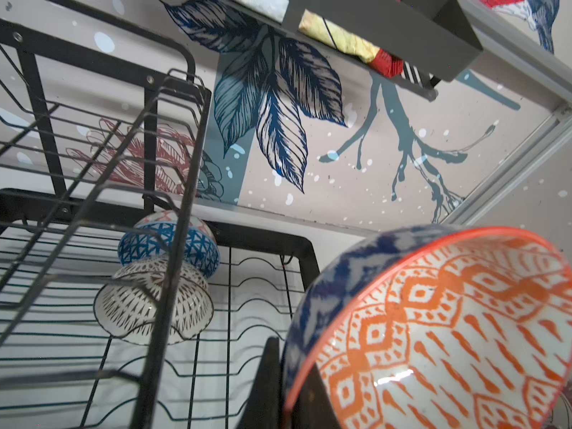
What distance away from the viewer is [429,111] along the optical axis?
46.4 cm

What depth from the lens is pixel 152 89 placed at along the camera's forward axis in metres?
0.23

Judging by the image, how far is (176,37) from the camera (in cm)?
34.2

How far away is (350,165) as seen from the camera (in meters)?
0.53

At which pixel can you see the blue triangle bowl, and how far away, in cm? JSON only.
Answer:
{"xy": [143, 245], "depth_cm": 26.2}

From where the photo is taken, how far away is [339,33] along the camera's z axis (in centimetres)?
22.4

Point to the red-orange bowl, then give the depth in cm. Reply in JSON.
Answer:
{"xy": [445, 334], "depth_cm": 12.4}

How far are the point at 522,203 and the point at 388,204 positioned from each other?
27.5cm

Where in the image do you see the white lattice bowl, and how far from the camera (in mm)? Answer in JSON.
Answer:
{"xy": [129, 306], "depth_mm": 281}

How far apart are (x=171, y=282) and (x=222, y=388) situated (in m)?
0.24

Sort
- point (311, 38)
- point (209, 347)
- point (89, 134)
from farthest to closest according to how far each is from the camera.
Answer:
point (89, 134) → point (209, 347) → point (311, 38)

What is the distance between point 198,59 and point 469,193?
675 millimetres

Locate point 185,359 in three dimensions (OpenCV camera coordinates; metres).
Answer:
(-0.114, 0.153, 0.277)

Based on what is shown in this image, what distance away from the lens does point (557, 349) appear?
0.10m

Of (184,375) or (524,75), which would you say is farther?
(524,75)

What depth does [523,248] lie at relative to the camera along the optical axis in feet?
0.31

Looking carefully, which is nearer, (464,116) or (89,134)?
(89,134)

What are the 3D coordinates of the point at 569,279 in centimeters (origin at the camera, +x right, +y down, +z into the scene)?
(11.2, 2.4, 9.6)

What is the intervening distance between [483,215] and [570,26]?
363 mm

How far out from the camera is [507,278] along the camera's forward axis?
4.19 inches
